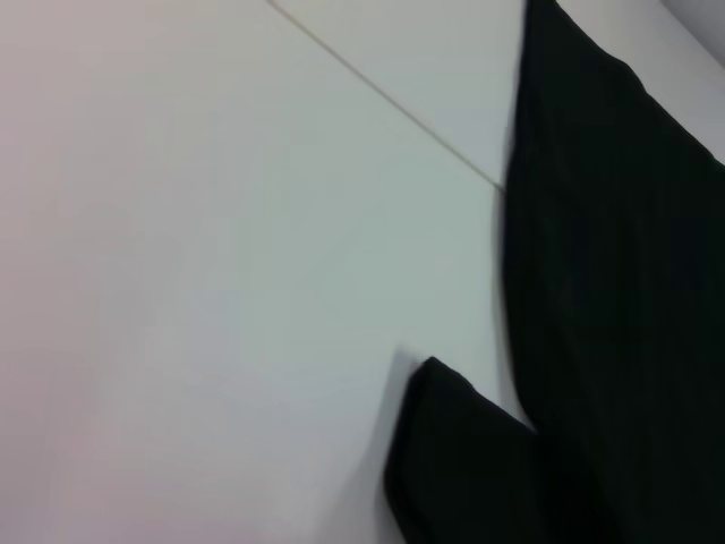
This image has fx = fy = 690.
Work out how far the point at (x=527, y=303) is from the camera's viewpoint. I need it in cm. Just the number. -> 31.5
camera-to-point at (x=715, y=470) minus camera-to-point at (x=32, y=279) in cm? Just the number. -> 16.7
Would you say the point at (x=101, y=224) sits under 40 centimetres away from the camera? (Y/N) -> Y.
